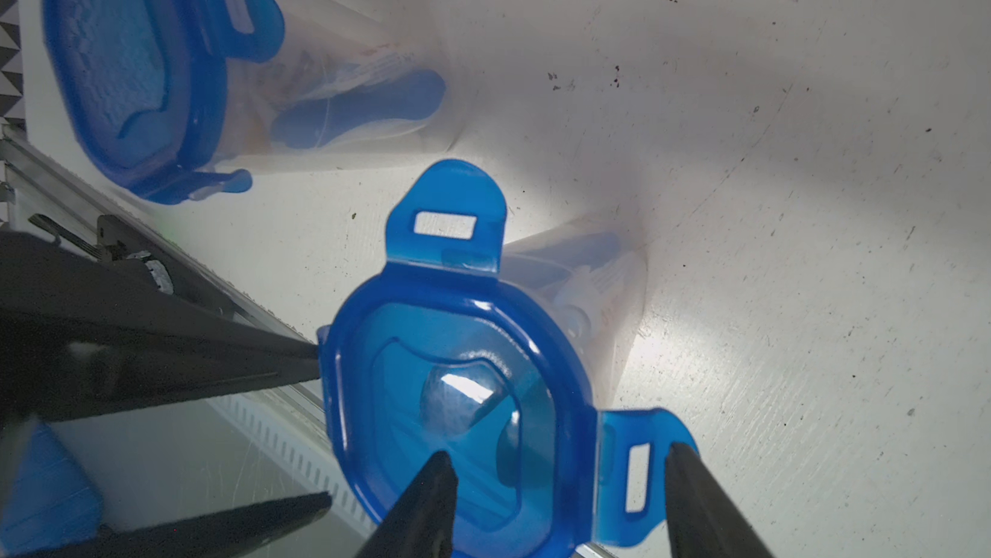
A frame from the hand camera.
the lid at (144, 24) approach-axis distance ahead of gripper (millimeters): 76
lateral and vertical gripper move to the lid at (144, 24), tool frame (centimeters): left 12.3, then up 8.8
